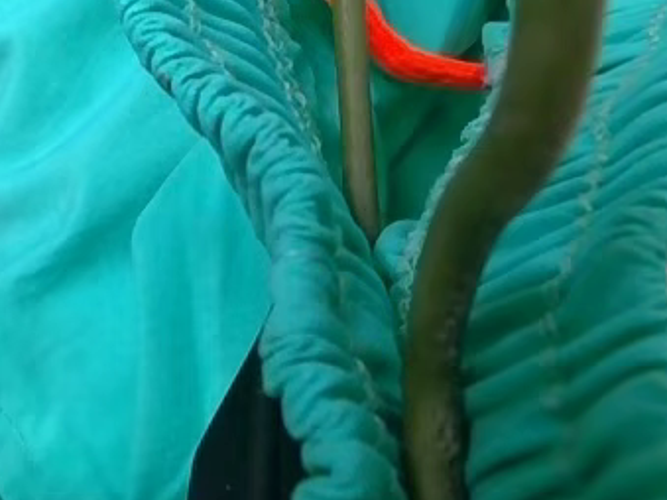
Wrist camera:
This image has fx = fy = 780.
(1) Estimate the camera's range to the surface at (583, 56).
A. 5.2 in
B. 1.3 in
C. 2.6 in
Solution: C. 2.6 in
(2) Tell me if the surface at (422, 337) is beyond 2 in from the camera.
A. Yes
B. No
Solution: A. Yes
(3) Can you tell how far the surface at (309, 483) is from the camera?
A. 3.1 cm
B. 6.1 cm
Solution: B. 6.1 cm
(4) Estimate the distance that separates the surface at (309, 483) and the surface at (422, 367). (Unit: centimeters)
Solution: 1.3 cm
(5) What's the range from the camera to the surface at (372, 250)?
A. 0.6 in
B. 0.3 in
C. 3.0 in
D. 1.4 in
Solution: C. 3.0 in
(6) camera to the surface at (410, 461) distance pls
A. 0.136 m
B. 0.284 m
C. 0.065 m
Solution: C. 0.065 m
